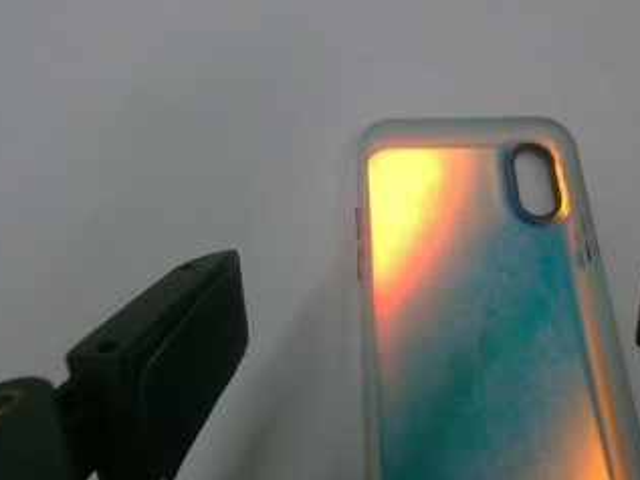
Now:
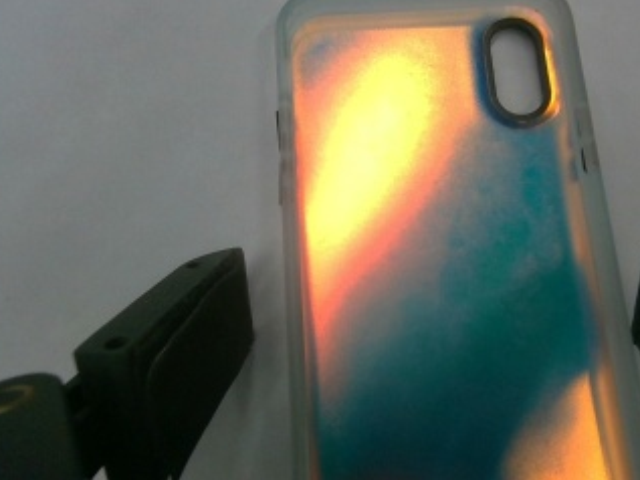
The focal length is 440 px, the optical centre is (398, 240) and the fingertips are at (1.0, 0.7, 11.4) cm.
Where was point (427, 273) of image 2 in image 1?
[469, 337]
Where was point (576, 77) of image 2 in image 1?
[580, 189]
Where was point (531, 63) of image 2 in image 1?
[546, 177]
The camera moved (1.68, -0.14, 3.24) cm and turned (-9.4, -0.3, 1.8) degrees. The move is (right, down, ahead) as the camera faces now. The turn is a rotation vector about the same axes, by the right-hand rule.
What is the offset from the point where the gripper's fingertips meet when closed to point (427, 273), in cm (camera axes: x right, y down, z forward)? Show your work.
Match in image 1: (469, 337)
Lens distortion: small
With the camera's turn undone = (469, 337) rotated by (9.4, 0.3, -1.8) degrees = (472, 261)
Shift in x = 472 - 427 = 45 px
Pixels from centre = 472 - 398 = 74 px
Depth = (focal length * move right - pixels from centre * move ahead) / shift = (440 * 1.68 - 74 * 3.24) / 45 = (739.2 - 239.76) / 45 = 499.44 / 45 = 11.1 cm
Right of the camera = (x - centre x) * depth / focal length = (427 - 398) * 11.1 / 440 = 0.7 cm
Down from the camera = (y - centre y) * depth / focal length = (273 - 240) * 11.1 / 440 = 0.8 cm
Offset = (right, down, depth) - fingertips = (0.7, 0.8, 11.1) - (1.0, 0.7, 11.4) = (-0.3, 0.1, -0.3) cm
Between the fingers? yes
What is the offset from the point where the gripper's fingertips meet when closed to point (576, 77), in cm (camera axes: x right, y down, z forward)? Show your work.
Match in image 1: (580, 189)
Lens distortion: small
With the camera's turn undone = (580, 189) rotated by (9.4, 0.3, -1.8) degrees = (586, 107)
Shift in y = 107 - 77 = 30 px
Pixels from centre = 107 - 240 = -133 px
Depth = (focal length * move down - pixels from centre * move ahead) / shift = (440 * (-0.14) - (-133) * 3.24) / 30 = (-61.6 - (-430.92)) / 30 = 369.32 / 30 = 12.3 cm
Right of the camera = (x - centre x) * depth / focal length = (576 - 398) * 12.3 / 440 = 5.0 cm
Down from the camera = (y - centre y) * depth / focal length = (77 - 240) * 12.3 / 440 = -4.6 cm
Offset = (right, down, depth) - fingertips = (5.0, -4.6, 12.3) - (1.0, 0.7, 11.4) = (4.0, -5.3, 0.9) cm
Between the fingers? no
